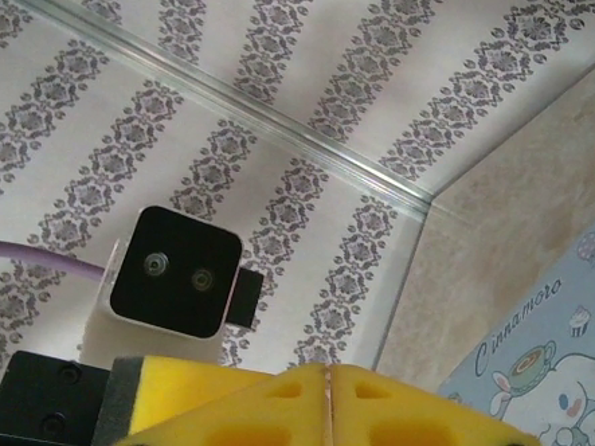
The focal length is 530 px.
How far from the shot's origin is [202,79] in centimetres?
85.6

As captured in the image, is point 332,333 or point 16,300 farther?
point 332,333

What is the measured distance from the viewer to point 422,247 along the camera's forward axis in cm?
78.8

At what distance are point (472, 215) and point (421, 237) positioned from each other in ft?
0.535

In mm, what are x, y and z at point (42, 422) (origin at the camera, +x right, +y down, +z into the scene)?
(-72, 56, 156)

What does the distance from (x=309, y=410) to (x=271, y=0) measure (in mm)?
668

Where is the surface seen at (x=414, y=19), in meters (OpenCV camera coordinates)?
(0.136, -0.237, 0.595)

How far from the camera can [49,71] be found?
819 mm

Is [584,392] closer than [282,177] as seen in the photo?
Yes

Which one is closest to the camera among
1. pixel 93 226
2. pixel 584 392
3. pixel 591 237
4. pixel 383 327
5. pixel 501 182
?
pixel 584 392

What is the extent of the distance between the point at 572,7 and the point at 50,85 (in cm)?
72.4

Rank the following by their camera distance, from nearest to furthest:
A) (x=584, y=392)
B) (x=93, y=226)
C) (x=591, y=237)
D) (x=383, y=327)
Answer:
(x=584, y=392)
(x=591, y=237)
(x=93, y=226)
(x=383, y=327)

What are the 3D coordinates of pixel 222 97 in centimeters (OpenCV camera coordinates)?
(-12.1, -20.4, 85.6)

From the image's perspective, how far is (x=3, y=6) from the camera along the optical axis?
0.834 metres

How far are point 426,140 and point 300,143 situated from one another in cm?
21.0

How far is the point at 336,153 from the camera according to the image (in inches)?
34.43

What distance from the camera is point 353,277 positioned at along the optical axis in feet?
2.753

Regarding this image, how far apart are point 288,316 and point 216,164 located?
0.857 feet

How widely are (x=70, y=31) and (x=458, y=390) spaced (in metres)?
0.808

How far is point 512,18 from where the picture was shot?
53.4 cm

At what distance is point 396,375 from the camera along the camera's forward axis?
650 millimetres

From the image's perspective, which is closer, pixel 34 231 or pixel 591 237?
pixel 591 237

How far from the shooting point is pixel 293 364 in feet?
2.540
